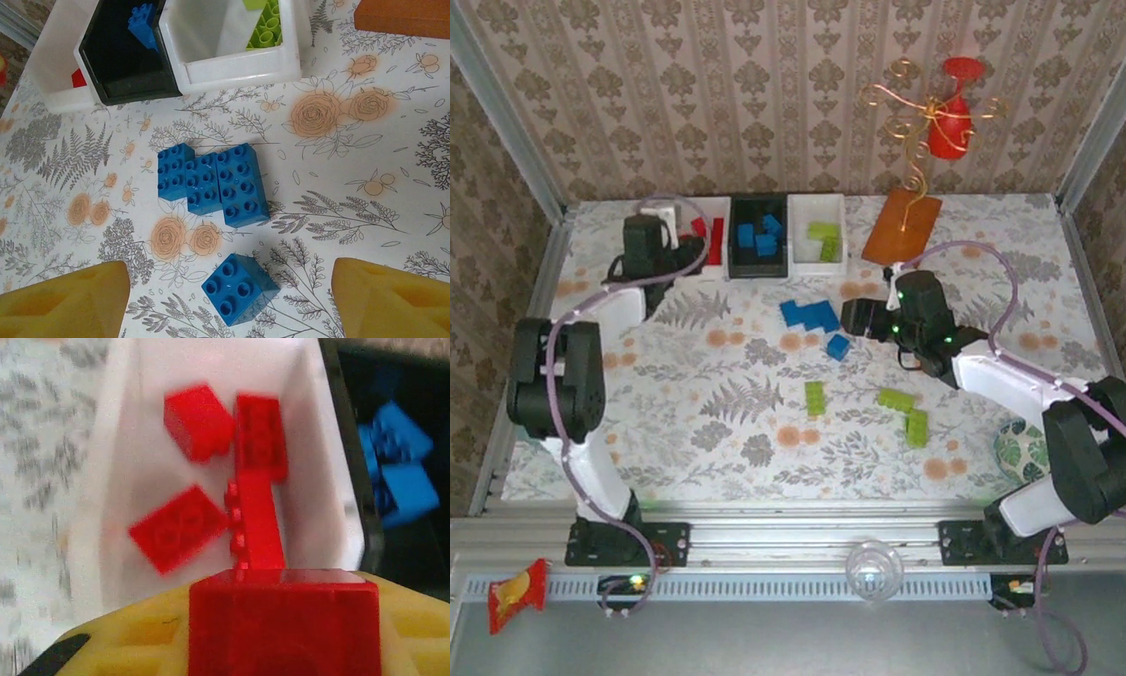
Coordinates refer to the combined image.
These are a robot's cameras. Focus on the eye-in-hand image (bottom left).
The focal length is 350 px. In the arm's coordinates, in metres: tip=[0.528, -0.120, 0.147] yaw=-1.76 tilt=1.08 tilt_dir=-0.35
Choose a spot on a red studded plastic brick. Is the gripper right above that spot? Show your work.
Red studded plastic brick: pixel (283, 606)
Spot straight below the gripper: (219, 648)
Offset right in the picture: about -0.013 m (measured parallel to the ground, though from here the point appears right of the landing spot)
Offset up in the picture: about -0.014 m (measured parallel to the ground, though from here the point appears above the landing spot)
Picture right, in the arm's axes = (cos(yaw), sin(yaw)) = (cos(-1.76), sin(-1.76)) = (-0.188, -0.982)
Picture up, in the arm's axes = (-sin(yaw), cos(yaw)) = (0.982, -0.188)
Move = offset right * picture right + offset up * picture up = -0.013 * (-0.188, -0.982) + (-0.014) * (0.982, -0.188) = (-0.011, 0.015) m
Goal = tip + move = (0.528, -0.120) + (-0.011, 0.015) = (0.517, -0.105) m
Distance to move = sqrt((-0.011)^2 + 0.015^2) = 0.019 m
Lined up (within 0.02 m)? 0.019 < 0.02, so yes
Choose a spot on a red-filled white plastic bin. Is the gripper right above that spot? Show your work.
Red-filled white plastic bin: pixel (123, 428)
Spot straight below the gripper: (219, 648)
Offset right in the picture: about -0.066 m
Offset up in the picture: about 0.090 m
Picture right, in the arm's axes = (cos(yaw), sin(yaw)) = (cos(-1.76), sin(-1.76)) = (-0.188, -0.982)
Picture up, in the arm's axes = (-sin(yaw), cos(yaw)) = (0.982, -0.188)
Move = offset right * picture right + offset up * picture up = -0.066 * (-0.188, -0.982) + 0.090 * (0.982, -0.188) = (0.101, 0.048) m
Goal = tip + move = (0.528, -0.120) + (0.101, 0.048) = (0.629, -0.072) m
Distance to move = sqrt(0.101^2 + 0.048^2) = 0.112 m
Lined up (within 0.02 m)? 0.112 >= 0.02, so no
